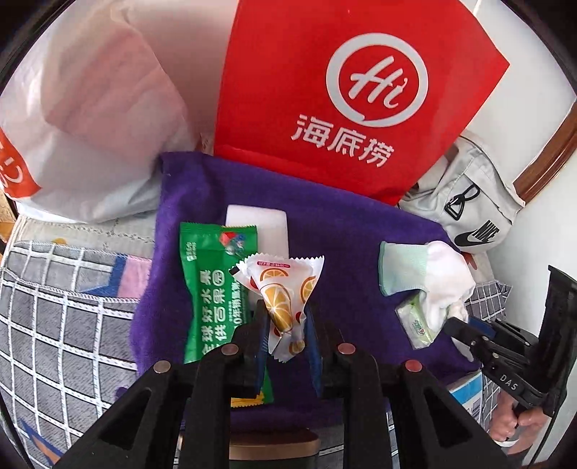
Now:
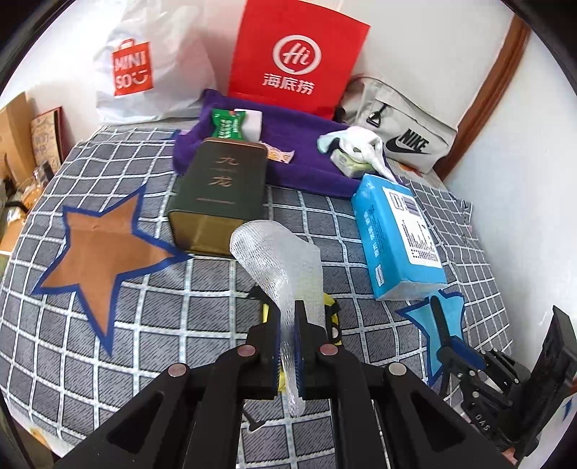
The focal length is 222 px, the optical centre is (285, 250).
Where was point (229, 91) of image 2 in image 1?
[216, 143]
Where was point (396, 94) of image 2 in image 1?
[491, 171]
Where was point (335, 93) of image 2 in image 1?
[423, 169]
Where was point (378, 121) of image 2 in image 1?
[458, 210]
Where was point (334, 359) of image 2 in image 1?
on the gripper
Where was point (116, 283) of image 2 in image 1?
out of view
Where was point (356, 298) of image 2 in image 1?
out of view
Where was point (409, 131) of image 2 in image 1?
[488, 222]
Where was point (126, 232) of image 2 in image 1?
out of view
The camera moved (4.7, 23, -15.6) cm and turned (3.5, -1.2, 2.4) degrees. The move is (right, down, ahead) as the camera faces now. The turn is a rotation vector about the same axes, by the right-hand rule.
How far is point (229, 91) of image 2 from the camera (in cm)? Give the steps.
Same point in image 1: (216, 143)
Lens distortion: too large to triangulate
Depth ≈ 34.4 cm
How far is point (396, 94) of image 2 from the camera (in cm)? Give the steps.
Same point in image 1: (491, 171)
Lens distortion: too large to triangulate
Depth ≈ 34.9 cm
